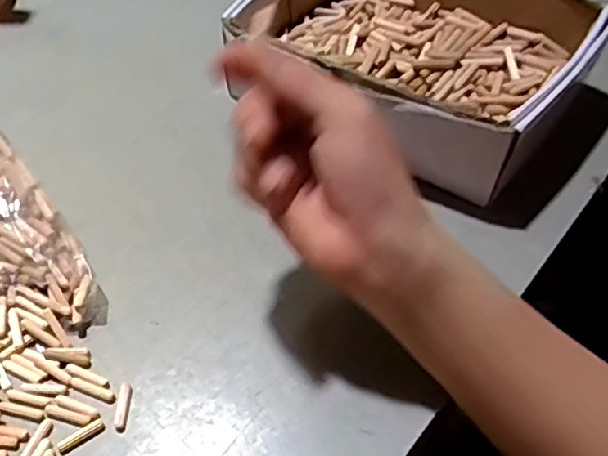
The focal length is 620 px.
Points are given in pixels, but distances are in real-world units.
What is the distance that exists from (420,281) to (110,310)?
204 millimetres

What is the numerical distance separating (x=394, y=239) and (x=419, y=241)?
0.01 metres

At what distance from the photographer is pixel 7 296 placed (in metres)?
0.38

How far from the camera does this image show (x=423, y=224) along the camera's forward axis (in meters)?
0.32

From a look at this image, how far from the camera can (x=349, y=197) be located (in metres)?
0.32

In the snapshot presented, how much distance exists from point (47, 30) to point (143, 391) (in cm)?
43.8

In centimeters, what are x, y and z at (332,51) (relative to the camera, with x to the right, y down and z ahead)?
(2.0, -14.5, 55.1)

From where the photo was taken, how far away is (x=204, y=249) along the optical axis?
436 millimetres

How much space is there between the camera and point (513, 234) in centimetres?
45.1

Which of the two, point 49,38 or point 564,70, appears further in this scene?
point 49,38

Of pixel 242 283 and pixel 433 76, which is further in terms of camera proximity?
pixel 433 76

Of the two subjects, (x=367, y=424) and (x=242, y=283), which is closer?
(x=367, y=424)

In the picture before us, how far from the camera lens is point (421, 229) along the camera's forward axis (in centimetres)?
32.0

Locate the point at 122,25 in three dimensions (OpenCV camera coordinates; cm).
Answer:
(-19.0, -20.9, 65.1)

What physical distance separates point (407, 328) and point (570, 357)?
89 millimetres

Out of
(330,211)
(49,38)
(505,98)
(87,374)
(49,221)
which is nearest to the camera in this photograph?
(330,211)

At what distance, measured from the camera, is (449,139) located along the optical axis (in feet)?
1.44

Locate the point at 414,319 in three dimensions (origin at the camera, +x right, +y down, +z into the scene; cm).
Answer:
(5.6, 4.9, 33.1)

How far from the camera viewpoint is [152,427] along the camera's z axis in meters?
0.34

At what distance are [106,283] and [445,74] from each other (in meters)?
0.31

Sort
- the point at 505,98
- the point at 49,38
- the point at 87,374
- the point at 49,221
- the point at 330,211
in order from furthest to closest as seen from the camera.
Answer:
the point at 49,38 > the point at 505,98 > the point at 49,221 > the point at 87,374 > the point at 330,211

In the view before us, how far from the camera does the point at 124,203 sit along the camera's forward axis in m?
0.47

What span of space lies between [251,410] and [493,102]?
0.988 ft
